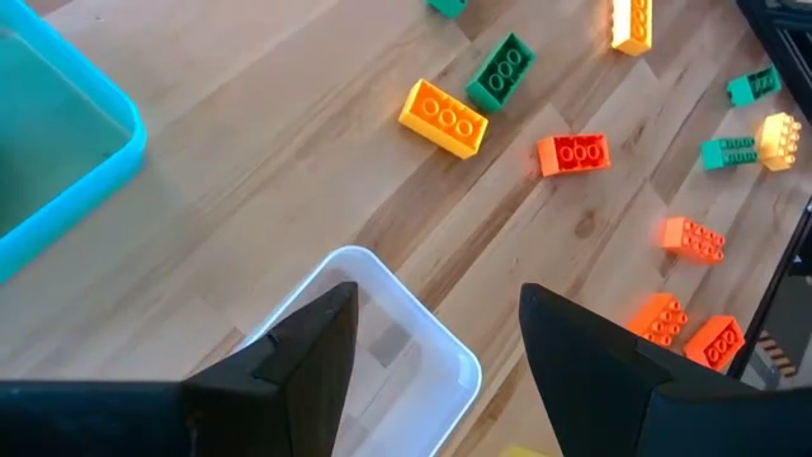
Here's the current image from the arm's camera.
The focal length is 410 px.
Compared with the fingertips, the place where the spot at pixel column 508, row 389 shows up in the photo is lower.
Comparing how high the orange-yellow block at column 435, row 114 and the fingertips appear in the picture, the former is higher.
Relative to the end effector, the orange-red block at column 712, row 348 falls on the right.
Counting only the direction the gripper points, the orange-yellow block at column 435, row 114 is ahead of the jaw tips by 24 cm.
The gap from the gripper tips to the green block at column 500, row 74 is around 29 cm.
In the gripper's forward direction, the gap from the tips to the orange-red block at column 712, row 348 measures 25 cm.
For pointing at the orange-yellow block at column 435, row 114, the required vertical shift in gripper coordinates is up.
